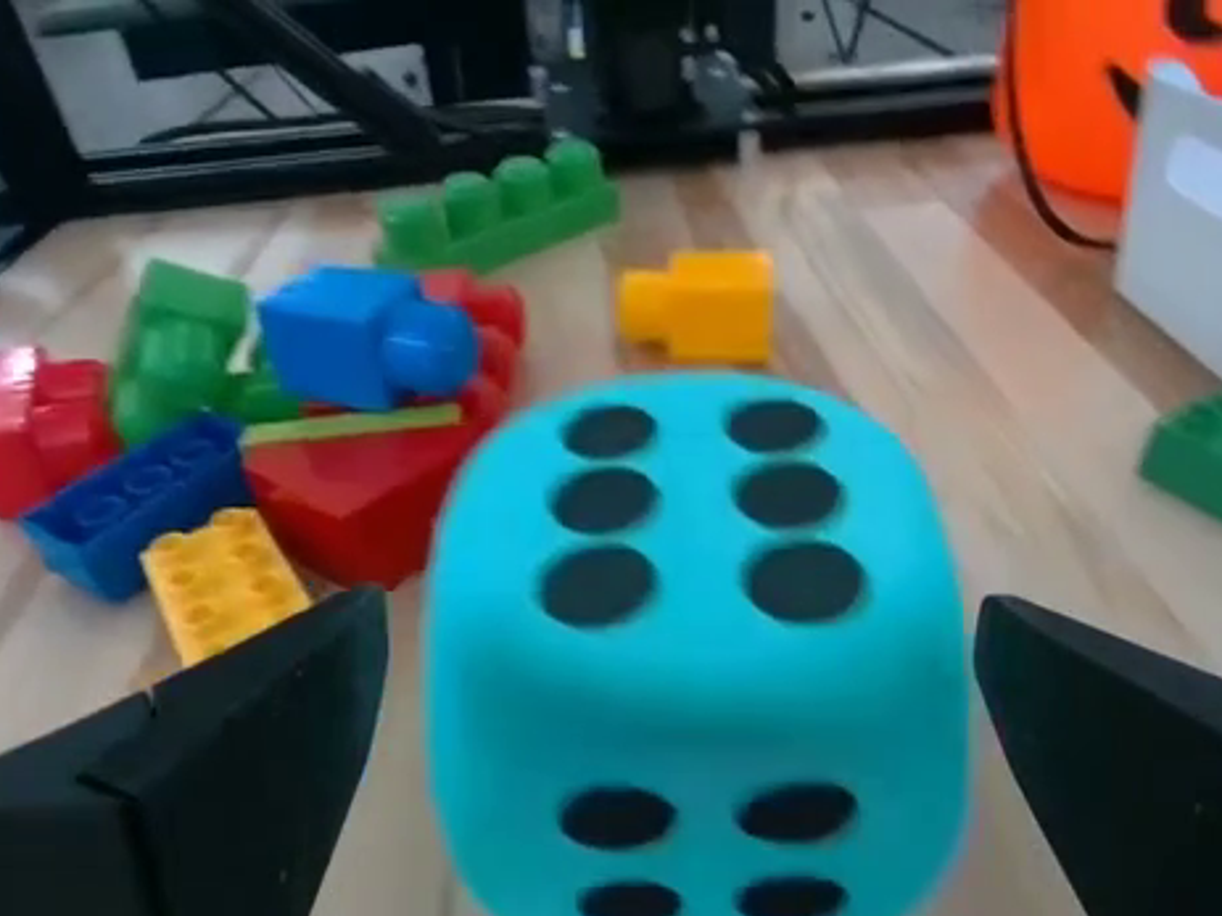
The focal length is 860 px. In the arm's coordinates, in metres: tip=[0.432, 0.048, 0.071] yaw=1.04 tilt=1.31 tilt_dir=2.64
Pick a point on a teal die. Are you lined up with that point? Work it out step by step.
Teal die: pixel (695, 661)
Where the gripper would land if it went straight down: (690, 649)
Offset right in the image: about 0.000 m
Offset up in the image: about -0.001 m
Image right, in the arm's axes = (cos(yaw), sin(yaw)) = (cos(1.04), sin(1.04)) = (0.506, 0.862)
Image up, in the arm's axes = (-sin(yaw), cos(yaw)) = (-0.862, 0.506)
Move = offset right * image right + offset up * image up = 0.000 * (0.506, 0.862) + (-0.001) * (-0.862, 0.506) = (0.001, -0.001) m
Goal = tip + move = (0.432, 0.048) + (0.001, -0.001) = (0.433, 0.047) m
Distance to move = sqrt(0.001^2 + (-0.001)^2) = 0.001 m
Lined up (within 0.02 m)? 0.001 < 0.02, so yes
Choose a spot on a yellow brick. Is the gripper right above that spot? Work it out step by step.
Yellow brick: pixel (225, 584)
Where the gripper would land if it went straight down: (690, 649)
Offset right in the image: about -0.114 m
Offset up in the image: about 0.083 m
Image right, in the arm's axes = (cos(yaw), sin(yaw)) = (cos(1.04), sin(1.04)) = (0.506, 0.862)
Image up, in the arm's axes = (-sin(yaw), cos(yaw)) = (-0.862, 0.506)
Move = offset right * image right + offset up * image up = -0.114 * (0.506, 0.862) + 0.083 * (-0.862, 0.506) = (-0.129, -0.056) m
Goal = tip + move = (0.432, 0.048) + (-0.129, -0.056) = (0.303, -0.008) m
Distance to move = sqrt((-0.129)^2 + (-0.056)^2) = 0.141 m
Lined up (within 0.02 m)? 0.141 >= 0.02, so no
